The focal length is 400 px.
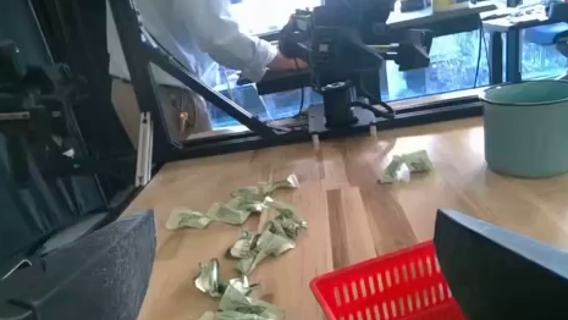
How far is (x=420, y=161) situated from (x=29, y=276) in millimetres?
583

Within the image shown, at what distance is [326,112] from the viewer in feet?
2.487

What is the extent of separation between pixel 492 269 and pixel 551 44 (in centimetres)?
369.0

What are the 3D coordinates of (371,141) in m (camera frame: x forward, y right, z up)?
(0.713, 0.154, 0.034)

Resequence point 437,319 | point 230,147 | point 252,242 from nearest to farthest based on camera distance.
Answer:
point 437,319
point 252,242
point 230,147

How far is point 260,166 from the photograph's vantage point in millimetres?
686

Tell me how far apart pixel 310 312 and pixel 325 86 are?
1.534ft

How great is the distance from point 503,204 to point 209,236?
13.53 inches

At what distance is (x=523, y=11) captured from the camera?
9.691 feet

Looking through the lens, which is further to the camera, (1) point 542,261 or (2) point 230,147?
(2) point 230,147

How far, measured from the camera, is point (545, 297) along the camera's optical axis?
0.073m

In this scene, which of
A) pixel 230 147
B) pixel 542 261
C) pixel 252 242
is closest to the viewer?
pixel 542 261

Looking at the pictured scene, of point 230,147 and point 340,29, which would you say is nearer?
point 340,29

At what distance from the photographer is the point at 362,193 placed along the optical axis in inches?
21.13

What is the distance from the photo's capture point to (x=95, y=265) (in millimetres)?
74

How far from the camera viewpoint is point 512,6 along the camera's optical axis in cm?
338.2

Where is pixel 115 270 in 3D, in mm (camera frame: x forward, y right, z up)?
(82, -35, -23)

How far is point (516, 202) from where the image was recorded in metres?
0.458

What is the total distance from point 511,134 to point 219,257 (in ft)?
1.230

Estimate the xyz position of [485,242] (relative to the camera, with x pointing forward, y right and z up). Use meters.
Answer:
(0.089, 0.044, -0.018)

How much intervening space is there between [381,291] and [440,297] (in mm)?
53

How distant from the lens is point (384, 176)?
571 millimetres

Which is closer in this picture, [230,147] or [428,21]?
[230,147]
